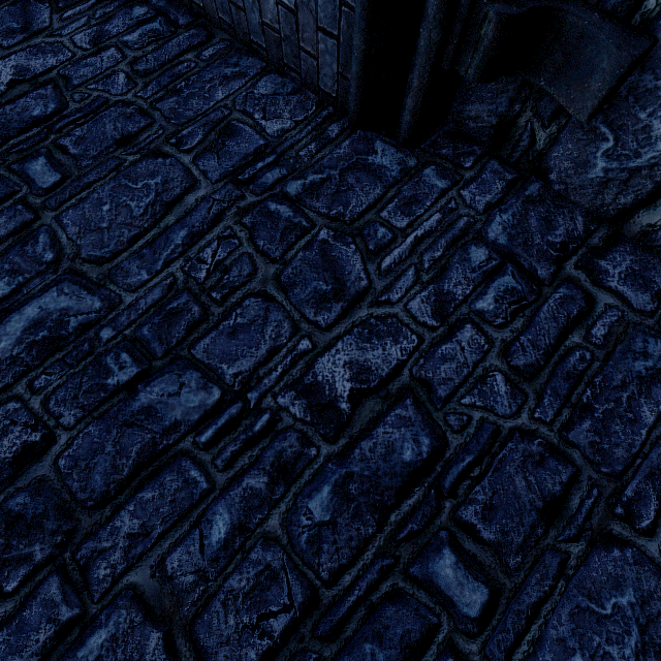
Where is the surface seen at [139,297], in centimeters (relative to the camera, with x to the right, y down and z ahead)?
(-116, -20, 201)

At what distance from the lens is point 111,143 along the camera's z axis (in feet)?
7.86

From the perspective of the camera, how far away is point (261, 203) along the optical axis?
7.35 ft

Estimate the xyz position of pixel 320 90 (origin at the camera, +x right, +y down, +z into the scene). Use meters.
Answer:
(-0.07, -1.81, 2.49)

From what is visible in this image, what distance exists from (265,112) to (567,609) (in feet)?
11.5

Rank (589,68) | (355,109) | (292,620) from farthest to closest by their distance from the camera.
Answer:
(355,109) > (589,68) > (292,620)

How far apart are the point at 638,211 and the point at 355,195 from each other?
1.76m

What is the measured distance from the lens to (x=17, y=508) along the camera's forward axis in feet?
5.39

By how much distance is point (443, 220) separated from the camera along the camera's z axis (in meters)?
2.21

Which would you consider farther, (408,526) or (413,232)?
(413,232)

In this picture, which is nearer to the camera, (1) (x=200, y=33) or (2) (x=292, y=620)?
(2) (x=292, y=620)

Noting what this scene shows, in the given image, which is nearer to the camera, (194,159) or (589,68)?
(589,68)

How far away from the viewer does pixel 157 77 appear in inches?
103

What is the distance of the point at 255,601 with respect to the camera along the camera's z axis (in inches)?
60.4

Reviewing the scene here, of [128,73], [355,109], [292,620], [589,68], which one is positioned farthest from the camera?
[128,73]

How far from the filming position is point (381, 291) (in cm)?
204

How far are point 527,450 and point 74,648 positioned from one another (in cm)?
233

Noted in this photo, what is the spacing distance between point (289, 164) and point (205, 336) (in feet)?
4.45

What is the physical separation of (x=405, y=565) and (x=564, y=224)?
228 cm

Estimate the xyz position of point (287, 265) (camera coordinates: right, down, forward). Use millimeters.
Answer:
(-271, -409, 2092)

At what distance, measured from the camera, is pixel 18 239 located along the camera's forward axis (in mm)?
2133

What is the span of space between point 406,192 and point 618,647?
2627 mm

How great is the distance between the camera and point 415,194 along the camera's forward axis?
2.28m
